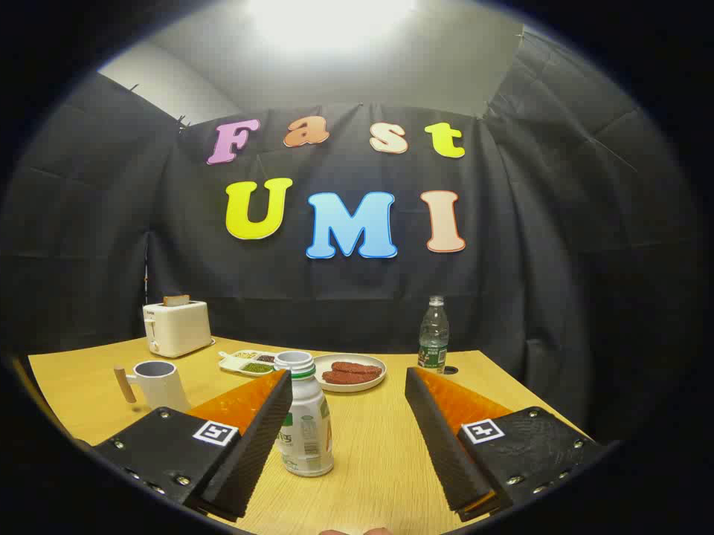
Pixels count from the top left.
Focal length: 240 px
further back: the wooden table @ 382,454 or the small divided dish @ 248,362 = The small divided dish
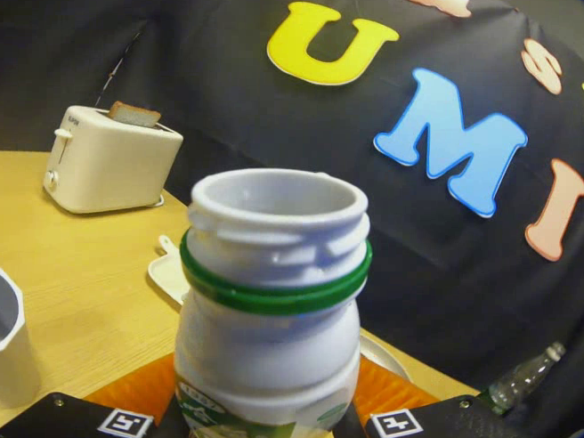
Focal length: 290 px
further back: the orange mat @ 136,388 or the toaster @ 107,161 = The toaster
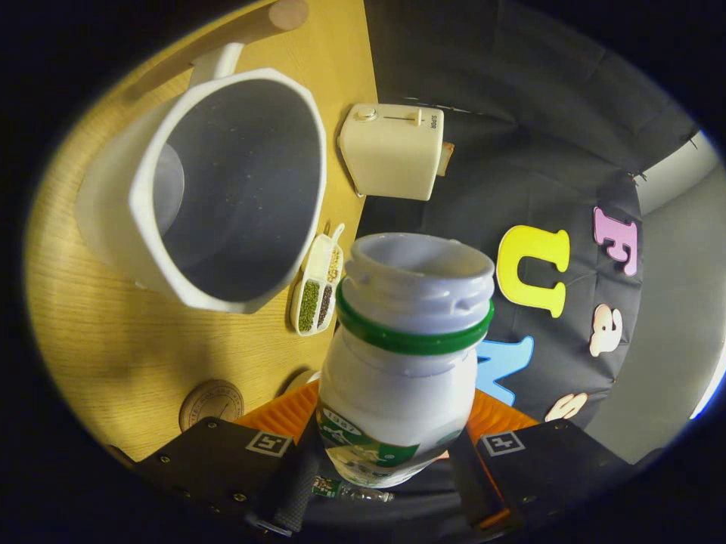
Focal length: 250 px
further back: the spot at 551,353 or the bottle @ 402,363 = The spot at 551,353
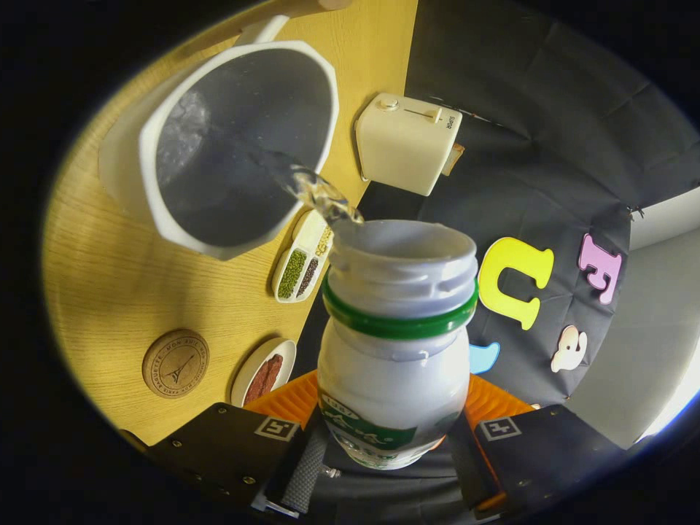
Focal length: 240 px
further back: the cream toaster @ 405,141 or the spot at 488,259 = The spot at 488,259
